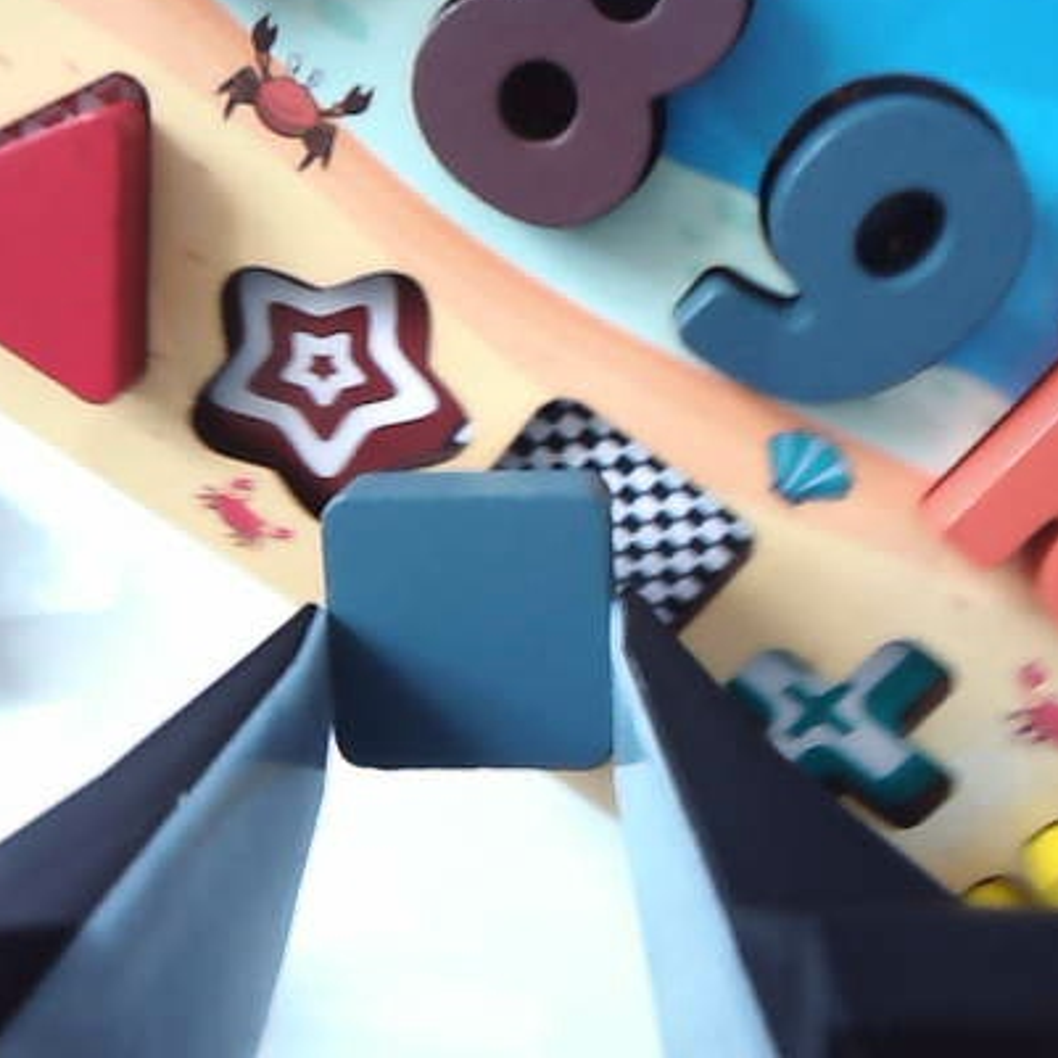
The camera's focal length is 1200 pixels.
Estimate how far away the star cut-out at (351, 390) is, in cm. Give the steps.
True size ≈ 3.3 cm
Edges: (205, 385), (453, 395)
Apparent size = sqrt((453 - 205)^2 + (395 - 385)^2) = 248 px
Depth = focal length * true size / apparent size = 1200 * 3.3 / 248 = 16.0 cm
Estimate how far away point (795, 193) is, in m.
0.134
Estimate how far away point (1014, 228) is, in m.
0.134
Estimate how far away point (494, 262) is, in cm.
14.6
